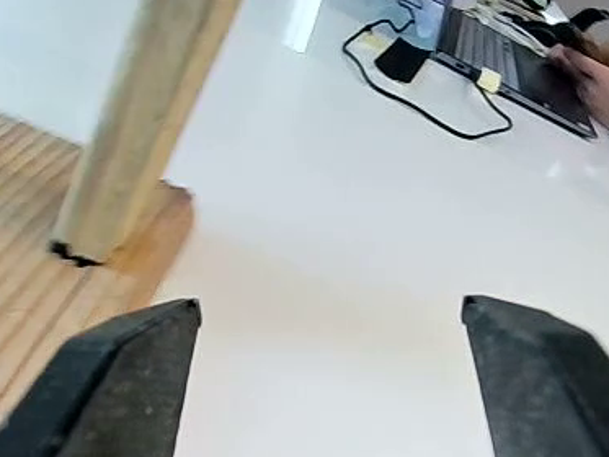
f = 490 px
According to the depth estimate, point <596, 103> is 25.6 inches from the camera.
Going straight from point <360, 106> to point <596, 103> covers 16.5 inches.
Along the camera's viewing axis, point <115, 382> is 2.7 inches out.
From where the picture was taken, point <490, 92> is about 22.5 inches away.
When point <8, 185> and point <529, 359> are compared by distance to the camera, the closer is point <529, 359>.
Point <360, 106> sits 16.6 inches from the camera.
